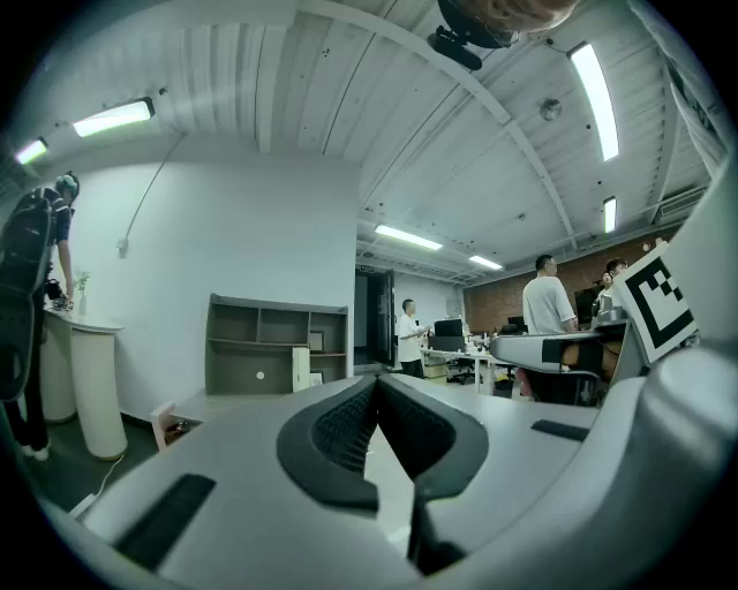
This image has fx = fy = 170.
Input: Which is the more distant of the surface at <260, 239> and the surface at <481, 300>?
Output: Between the surface at <481, 300> and the surface at <260, 239>, the one that lies farther from the camera is the surface at <481, 300>.
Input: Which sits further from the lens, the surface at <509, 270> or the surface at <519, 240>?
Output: For the surface at <519, 240> versus the surface at <509, 270>, the deeper object is the surface at <509, 270>.
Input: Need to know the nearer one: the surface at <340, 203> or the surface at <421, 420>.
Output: Of the surface at <340, 203> and the surface at <421, 420>, the shallower in depth is the surface at <421, 420>.
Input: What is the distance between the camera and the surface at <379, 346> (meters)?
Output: In camera coordinates, the surface at <379, 346> has a depth of 4.04 metres.
